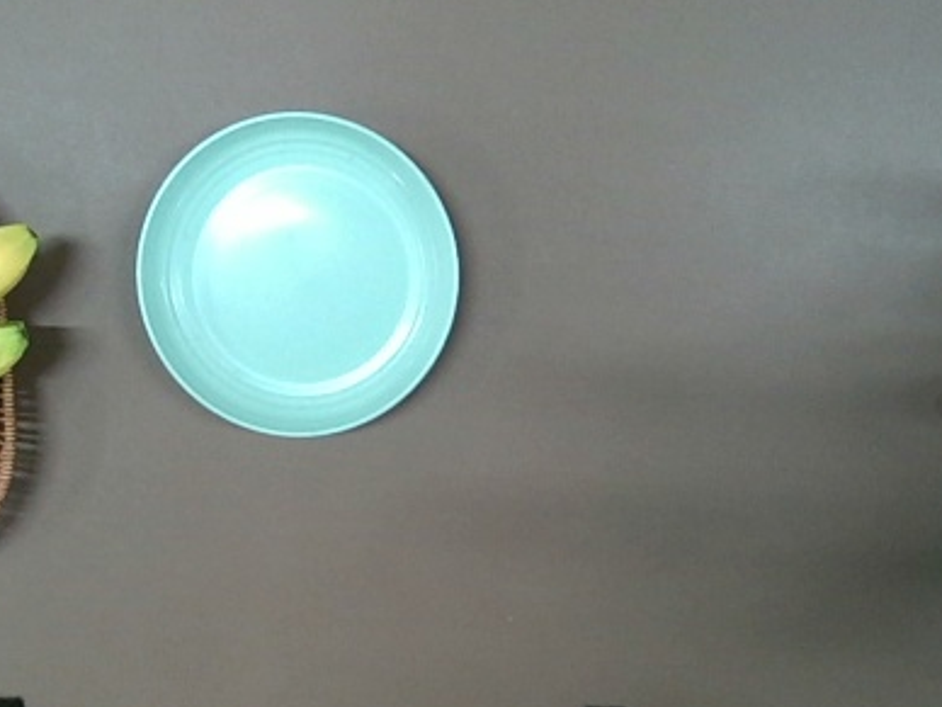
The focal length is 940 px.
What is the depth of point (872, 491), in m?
0.616
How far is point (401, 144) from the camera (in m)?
0.587
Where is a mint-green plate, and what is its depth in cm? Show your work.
Location: (299, 258)
Opposite edges: (297, 112), (297, 436)
Span in the image = 436 - 112 = 324 px
Physical span ~ 19.8 cm
Distance from the camera = focal length * physical span / span in the image = 940 * 19.8 / 324 = 57.4 cm
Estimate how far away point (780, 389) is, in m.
0.606
